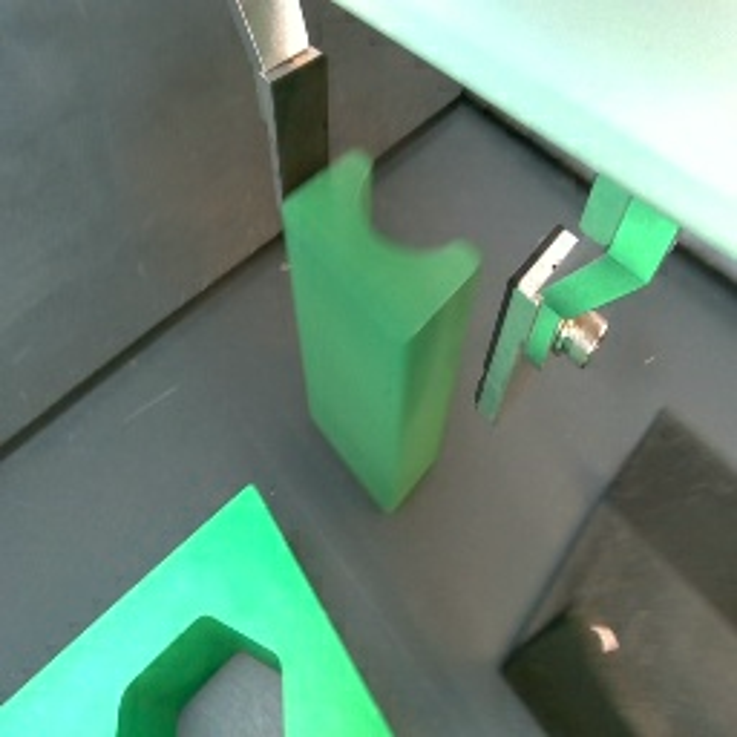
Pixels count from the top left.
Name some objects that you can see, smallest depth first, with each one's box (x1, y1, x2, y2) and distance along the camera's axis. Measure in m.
- green notched block: [285, 153, 481, 510], 0.132 m
- green notched block: [0, 487, 392, 737], 0.146 m

